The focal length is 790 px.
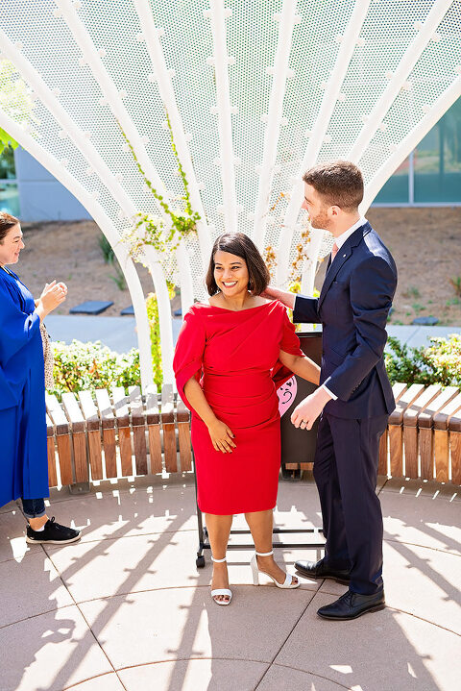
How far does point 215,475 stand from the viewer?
12.4 ft

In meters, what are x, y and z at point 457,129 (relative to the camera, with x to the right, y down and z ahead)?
(4.42, -4.21, 15.45)

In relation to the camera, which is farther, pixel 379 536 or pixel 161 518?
pixel 161 518

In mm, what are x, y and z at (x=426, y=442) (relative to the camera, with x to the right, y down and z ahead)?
(1222, 603, 4938)

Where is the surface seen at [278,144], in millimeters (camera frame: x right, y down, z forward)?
(326, -1376, 5441)

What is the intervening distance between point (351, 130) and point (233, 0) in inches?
45.0

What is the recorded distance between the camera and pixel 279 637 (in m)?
3.53

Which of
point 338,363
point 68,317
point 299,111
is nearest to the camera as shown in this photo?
point 338,363

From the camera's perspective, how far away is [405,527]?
457 cm

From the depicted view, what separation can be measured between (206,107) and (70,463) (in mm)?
2490

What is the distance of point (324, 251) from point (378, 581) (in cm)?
299

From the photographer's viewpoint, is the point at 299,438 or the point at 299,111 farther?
the point at 299,111

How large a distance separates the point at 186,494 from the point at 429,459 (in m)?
1.55

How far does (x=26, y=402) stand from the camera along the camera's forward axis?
4363 millimetres

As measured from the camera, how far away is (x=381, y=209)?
17.4 metres

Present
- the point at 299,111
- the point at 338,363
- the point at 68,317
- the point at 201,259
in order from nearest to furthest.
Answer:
1. the point at 338,363
2. the point at 299,111
3. the point at 201,259
4. the point at 68,317

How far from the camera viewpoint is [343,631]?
3.56m

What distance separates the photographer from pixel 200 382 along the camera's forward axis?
382 cm

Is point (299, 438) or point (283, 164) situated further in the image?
point (283, 164)

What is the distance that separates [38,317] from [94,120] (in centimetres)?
167

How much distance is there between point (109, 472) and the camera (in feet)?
17.0

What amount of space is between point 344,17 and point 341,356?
240 cm

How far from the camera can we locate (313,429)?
4.38 m
